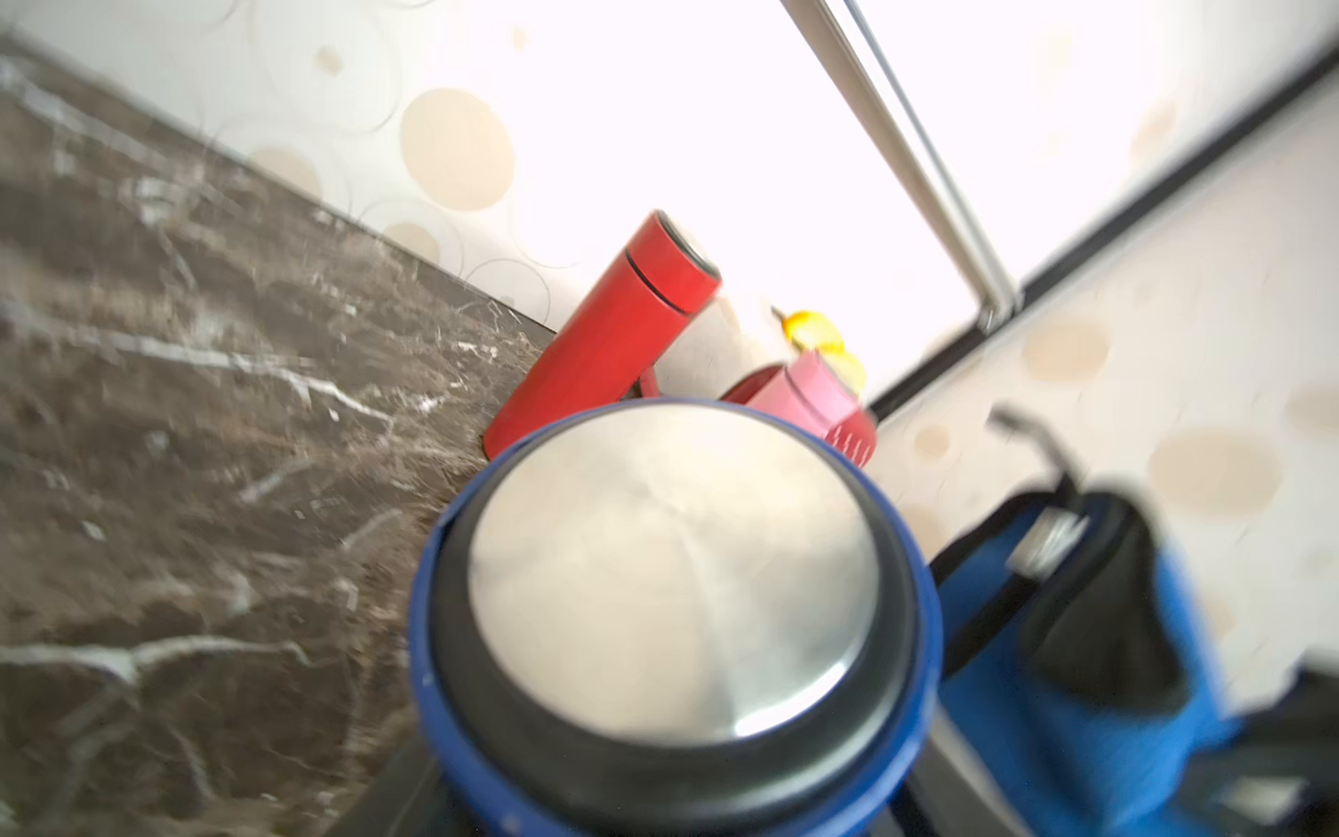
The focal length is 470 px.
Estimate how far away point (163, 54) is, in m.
0.365
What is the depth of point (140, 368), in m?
0.249
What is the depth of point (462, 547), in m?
0.068
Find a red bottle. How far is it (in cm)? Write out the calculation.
Position in the image: (662, 280)
Endpoints: (564, 325), (635, 381)
Size in the image = sqrt((635 - 564)**2 + (381 - 325)**2) = 90 px
Physical size ~ 6.2 cm
Depth = focal length * physical size / size in the image = 470 * 6.2 / 90 = 32.4 cm
